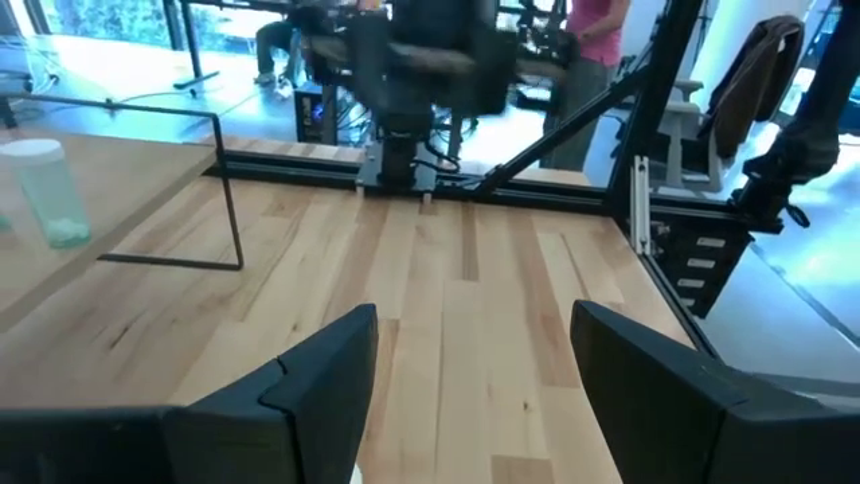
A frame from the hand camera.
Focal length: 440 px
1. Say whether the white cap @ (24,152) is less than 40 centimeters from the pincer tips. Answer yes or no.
yes
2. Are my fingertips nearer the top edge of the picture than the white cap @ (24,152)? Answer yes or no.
no
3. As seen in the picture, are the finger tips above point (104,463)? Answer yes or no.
yes
